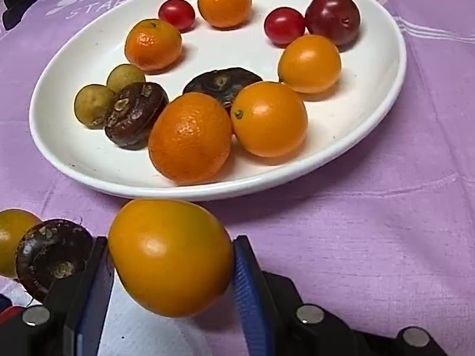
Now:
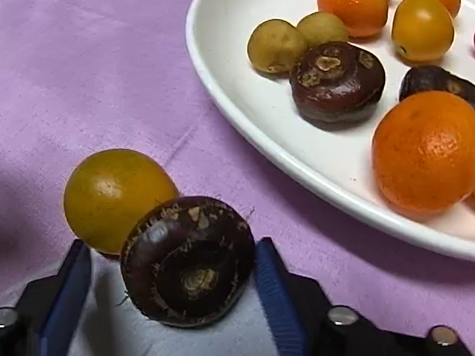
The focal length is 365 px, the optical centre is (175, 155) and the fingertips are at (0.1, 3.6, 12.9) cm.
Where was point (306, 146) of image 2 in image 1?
[121, 166]
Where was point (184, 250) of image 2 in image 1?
[42, 253]
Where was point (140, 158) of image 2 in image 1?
[16, 211]
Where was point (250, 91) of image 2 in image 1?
[80, 144]
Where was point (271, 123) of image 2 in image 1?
[91, 161]
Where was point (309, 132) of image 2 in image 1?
[124, 156]
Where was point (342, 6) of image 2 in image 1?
[139, 52]
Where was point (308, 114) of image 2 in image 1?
[120, 144]
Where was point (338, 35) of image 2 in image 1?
[131, 79]
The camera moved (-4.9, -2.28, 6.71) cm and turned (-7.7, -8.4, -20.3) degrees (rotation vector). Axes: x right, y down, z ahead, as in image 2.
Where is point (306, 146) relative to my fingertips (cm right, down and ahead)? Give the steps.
Match in image 1: (121, 166)
Lens distortion: small
Without the rotation = (121, 166) rotated by (7.7, 8.4, 20.3) degrees = (182, 108)
Disparity in x = 182 - 306 = -124 px
Pixels from centre = 182 - 175 = 7 px
Depth = (focal length * move right - pixels from centre * move ahead) / disparity = (365 * (-4.9) - 7 * 6.71) / (-124) = (-1788.5 - 46.97) / (-124) = -1835.47 / (-124) = 14.8 cm
Right of the camera ~ 5.5 cm
Down from the camera ~ -0.4 cm
From the fingertips = (right, down, depth) - fingertips = (5.5, -0.4, 14.8) - (0.1, 3.6, 12.9) = (5.4, -4.0, 1.9) cm
Between the fingers? no
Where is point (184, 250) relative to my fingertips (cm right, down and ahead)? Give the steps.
Match in image 1: (42, 253)
Lens distortion: too large to triangulate
Depth ~ 10.0 cm
Right of the camera = (x - centre x) * depth / focal length = (184 - 175) * 10.0 / 365 = 0.2 cm
Down from the camera = (y - centre y) * depth / focal length = (250 - 155) * 10.0 / 365 = 2.6 cm
From the fingertips = (right, down, depth) - fingertips = (0.2, 2.6, 10.0) - (0.1, 3.6, 12.9) = (0.1, -1.0, -2.9) cm
Between the fingers? maybe
